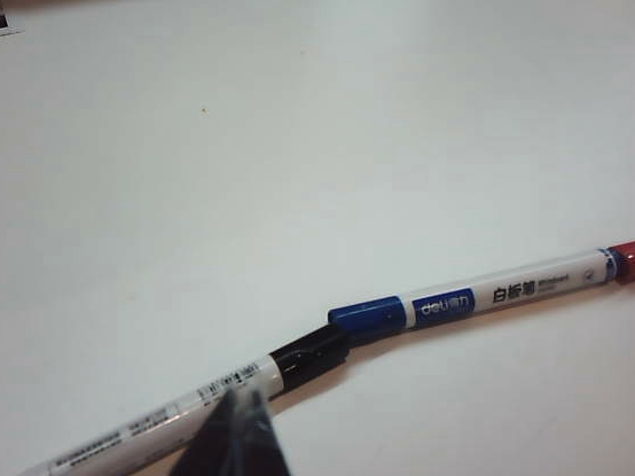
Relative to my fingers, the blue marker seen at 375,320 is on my right.
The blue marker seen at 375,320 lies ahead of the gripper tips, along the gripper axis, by 10.1 centimetres.
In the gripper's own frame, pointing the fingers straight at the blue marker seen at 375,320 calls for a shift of 4.3 centimetres to the right and 6.9 centimetres down.
